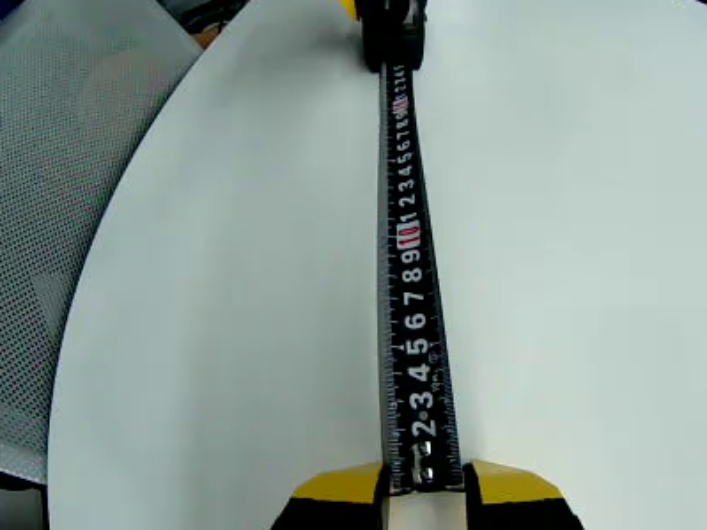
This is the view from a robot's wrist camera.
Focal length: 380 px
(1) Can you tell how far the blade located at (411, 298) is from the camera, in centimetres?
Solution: 13.9 cm
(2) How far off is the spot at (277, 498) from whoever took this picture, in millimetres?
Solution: 123 mm
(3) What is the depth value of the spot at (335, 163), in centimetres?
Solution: 20.4 cm
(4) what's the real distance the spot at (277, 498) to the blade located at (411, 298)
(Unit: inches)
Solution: 3.7 in
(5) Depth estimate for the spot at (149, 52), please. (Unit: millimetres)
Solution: 309 mm
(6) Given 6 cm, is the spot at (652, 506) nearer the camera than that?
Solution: No
